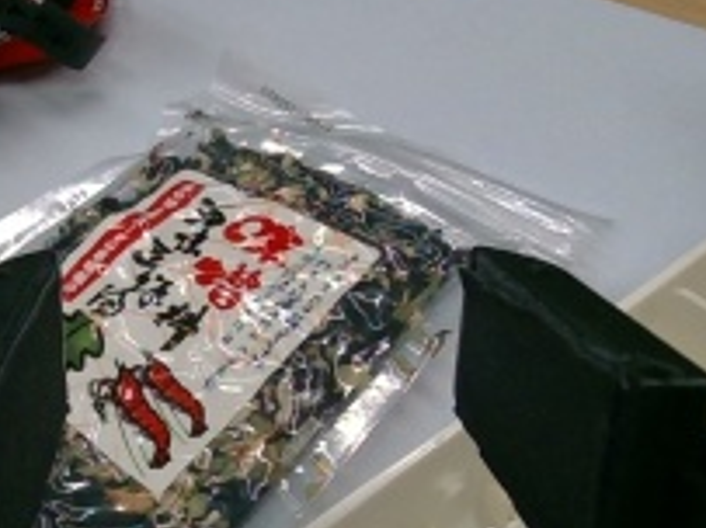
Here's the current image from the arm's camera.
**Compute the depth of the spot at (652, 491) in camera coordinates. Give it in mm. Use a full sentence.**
In camera coordinates, the spot at (652, 491) has a depth of 78 millimeters.

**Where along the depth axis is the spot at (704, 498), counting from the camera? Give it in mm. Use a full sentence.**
The camera is separated from the spot at (704, 498) by 75 millimeters.

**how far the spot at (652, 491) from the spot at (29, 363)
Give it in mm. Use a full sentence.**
Going straight from the spot at (652, 491) to the spot at (29, 363) covers 63 millimeters.

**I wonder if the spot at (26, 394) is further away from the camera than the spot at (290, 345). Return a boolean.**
false

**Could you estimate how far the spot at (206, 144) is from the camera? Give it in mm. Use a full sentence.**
The depth of the spot at (206, 144) is 338 millimeters.

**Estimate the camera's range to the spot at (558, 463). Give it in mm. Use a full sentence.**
Relative to the camera, the spot at (558, 463) sits at a depth of 84 millimeters.

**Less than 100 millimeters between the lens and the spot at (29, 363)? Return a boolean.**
true

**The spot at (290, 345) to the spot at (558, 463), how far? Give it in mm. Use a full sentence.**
In the real scene, the spot at (290, 345) and the spot at (558, 463) are separated by 177 millimeters, point to point.

